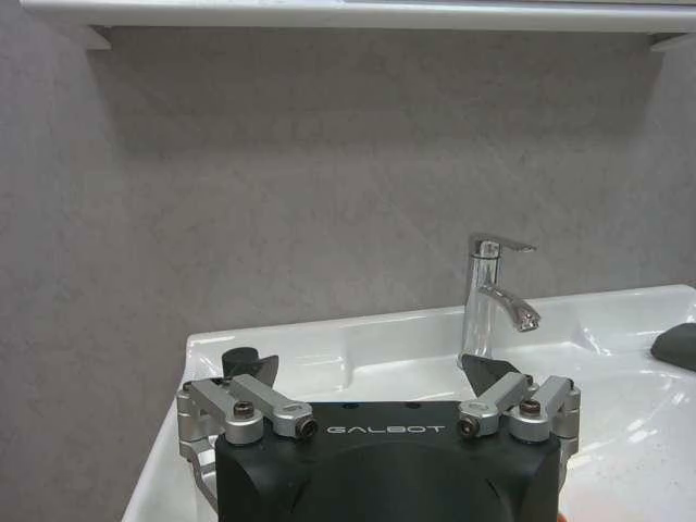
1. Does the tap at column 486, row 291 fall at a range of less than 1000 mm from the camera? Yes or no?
yes
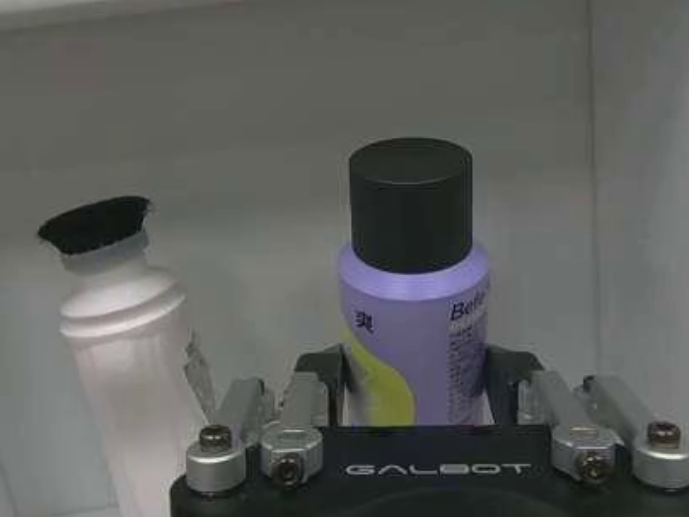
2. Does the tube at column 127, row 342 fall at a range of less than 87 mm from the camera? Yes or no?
no
